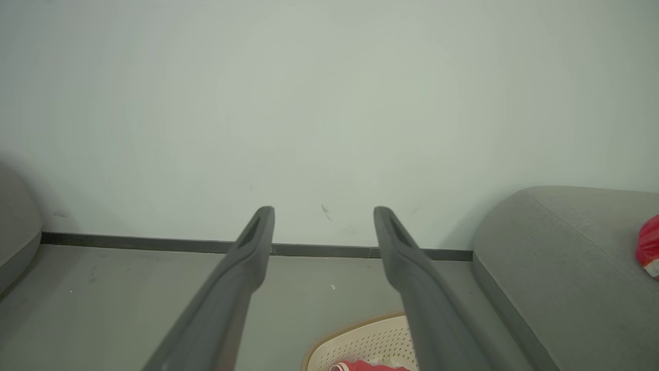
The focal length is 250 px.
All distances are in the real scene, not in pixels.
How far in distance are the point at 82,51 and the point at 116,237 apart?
47.8cm

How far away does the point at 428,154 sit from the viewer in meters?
0.62

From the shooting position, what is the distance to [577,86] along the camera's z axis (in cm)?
54.8

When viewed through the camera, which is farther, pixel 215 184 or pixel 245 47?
pixel 215 184

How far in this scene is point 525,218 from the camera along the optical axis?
569mm

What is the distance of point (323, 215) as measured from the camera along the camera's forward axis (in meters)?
0.70

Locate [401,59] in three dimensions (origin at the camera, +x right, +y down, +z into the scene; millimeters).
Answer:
(148, -240, 507)

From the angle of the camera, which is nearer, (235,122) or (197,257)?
(235,122)

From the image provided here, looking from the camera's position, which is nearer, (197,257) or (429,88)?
(429,88)

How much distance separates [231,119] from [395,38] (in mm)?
374

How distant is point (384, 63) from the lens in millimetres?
509

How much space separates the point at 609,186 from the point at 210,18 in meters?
1.12

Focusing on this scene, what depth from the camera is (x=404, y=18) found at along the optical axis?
470mm

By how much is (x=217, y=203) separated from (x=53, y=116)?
389mm

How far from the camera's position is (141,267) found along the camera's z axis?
608 mm

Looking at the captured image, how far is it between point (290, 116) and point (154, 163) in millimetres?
342

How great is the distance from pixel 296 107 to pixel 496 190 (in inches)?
22.92

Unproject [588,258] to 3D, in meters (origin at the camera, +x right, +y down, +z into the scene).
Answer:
(0.477, 0.149, 0.437)

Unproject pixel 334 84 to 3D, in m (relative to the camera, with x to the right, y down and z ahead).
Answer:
(0.011, -0.195, 0.524)

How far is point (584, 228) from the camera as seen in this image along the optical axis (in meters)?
0.47

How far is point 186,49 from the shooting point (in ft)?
1.54
